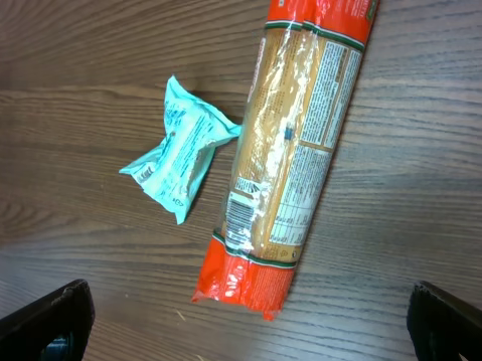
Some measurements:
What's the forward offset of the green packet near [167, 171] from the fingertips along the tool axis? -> 21.4 centimetres
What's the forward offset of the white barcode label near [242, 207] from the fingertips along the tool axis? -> 15.7 centimetres
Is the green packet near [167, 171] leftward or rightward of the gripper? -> Left
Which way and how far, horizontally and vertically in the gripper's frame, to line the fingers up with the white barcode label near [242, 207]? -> Left by 0.6 centimetres, down by 5.8 centimetres
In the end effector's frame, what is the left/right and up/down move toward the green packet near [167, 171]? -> Left by 7.9 centimetres, down by 5.1 centimetres
